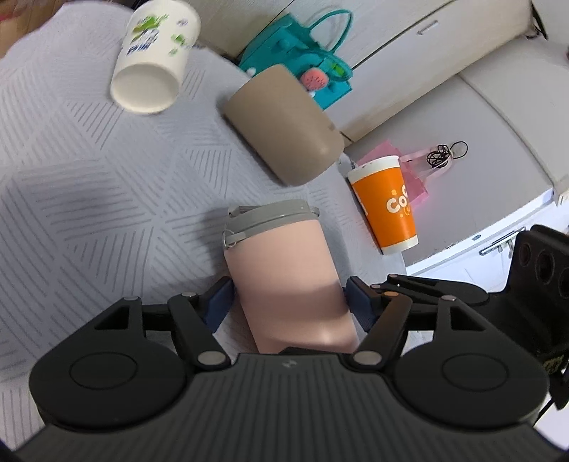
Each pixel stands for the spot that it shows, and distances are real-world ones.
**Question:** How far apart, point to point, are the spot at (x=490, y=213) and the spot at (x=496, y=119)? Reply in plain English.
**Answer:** Straight-line distance, the spot at (x=490, y=213) to the spot at (x=496, y=119): 39.8 centimetres.

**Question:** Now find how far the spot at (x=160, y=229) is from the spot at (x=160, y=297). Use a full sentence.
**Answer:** The segment joining the spot at (x=160, y=297) and the spot at (x=160, y=229) has a length of 4.1 centimetres.

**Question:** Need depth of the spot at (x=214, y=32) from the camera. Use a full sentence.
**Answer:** In camera coordinates, the spot at (x=214, y=32) has a depth of 64.2 centimetres.

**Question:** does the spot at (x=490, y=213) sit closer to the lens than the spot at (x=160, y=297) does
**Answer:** No.

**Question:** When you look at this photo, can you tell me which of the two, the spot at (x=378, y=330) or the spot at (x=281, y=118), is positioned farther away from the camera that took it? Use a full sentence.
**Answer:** Measured from the camera, the farther of the spot at (x=378, y=330) and the spot at (x=281, y=118) is the spot at (x=281, y=118).

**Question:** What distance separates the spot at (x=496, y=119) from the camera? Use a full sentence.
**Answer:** Looking through the camera, the spot at (x=496, y=119) is about 72.9 centimetres away.

